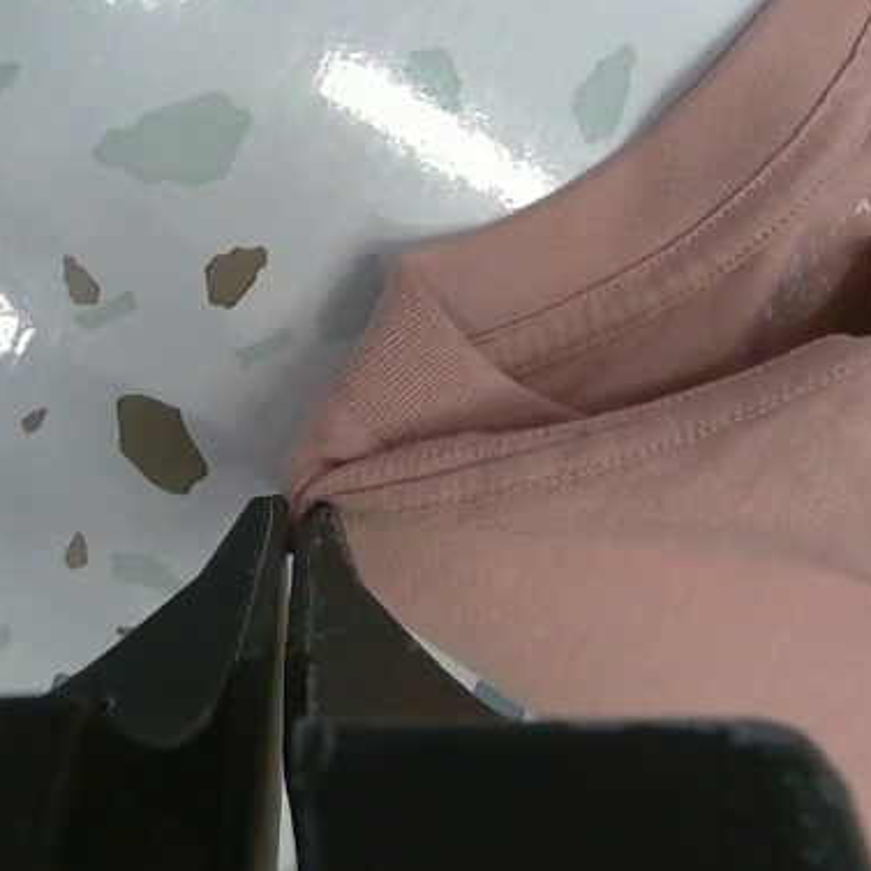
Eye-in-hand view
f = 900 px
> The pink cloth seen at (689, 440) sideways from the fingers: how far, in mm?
71 mm right, more or less.
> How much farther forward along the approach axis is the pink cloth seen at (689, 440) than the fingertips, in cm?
I'd say 1.9 cm.
